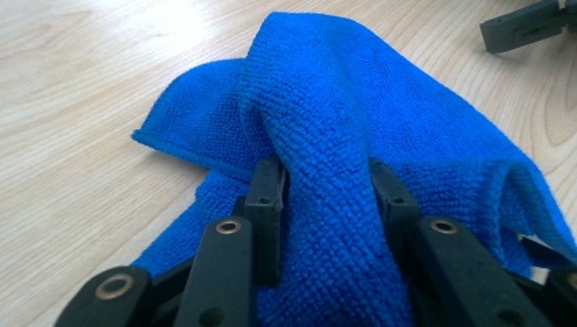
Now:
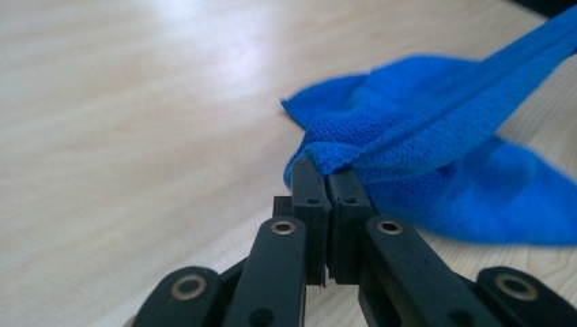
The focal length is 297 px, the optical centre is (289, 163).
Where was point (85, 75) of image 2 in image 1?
out of view
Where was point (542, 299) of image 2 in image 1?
on the gripper
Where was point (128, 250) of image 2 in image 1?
out of view
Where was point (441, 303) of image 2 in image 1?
on the gripper
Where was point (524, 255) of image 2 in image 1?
hidden
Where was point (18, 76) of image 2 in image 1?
out of view
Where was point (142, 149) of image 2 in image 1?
out of view
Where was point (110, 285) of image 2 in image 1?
out of view
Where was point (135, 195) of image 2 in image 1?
out of view
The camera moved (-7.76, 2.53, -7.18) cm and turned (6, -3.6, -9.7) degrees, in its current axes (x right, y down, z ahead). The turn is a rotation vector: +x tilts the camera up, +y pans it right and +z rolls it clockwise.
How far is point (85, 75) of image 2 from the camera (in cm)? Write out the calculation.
Match in image 1: out of view, so can't triangulate
Estimated depth ≈ 22.0 cm
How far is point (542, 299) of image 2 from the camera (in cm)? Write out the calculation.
Match in image 1: it moves with the camera, so can't triangulate
Estimated depth ≈ 5.2 cm
